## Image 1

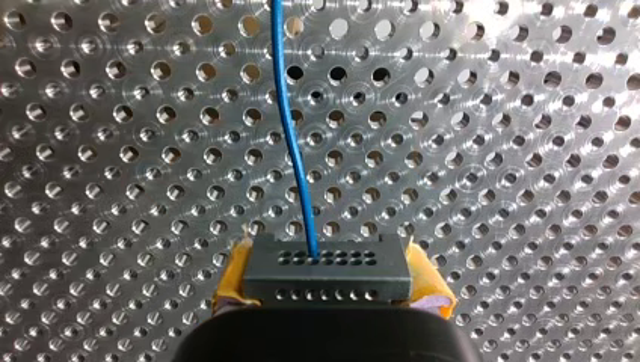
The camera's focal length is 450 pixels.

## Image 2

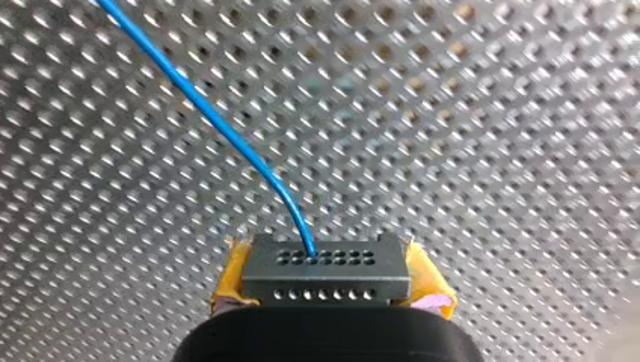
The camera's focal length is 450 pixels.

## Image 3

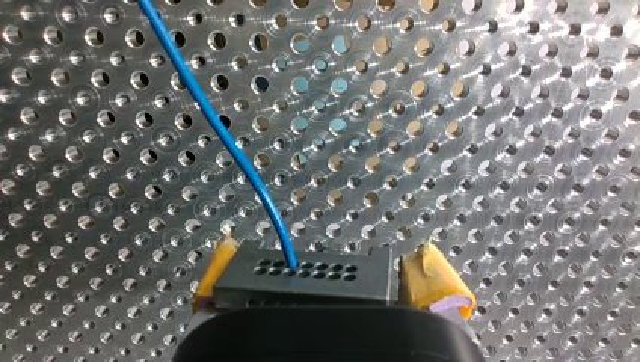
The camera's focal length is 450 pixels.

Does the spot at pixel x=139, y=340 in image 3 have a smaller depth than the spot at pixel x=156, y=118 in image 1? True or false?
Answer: False
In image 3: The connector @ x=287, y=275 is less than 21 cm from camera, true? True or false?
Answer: True
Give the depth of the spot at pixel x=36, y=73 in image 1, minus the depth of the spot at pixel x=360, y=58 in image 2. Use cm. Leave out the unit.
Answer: -4.4
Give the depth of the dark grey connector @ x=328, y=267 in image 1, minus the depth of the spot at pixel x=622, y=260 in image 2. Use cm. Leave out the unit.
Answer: -22.4
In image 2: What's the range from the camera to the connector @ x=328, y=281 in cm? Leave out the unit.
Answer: 11.1
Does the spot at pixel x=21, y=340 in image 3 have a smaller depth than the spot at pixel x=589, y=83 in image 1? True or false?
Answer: False
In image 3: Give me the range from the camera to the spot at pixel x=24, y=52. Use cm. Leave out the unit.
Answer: 22.6
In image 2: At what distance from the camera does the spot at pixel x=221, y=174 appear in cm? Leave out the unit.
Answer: 30.2
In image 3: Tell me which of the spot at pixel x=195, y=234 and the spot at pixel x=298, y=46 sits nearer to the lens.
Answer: spot at pixel x=298, y=46
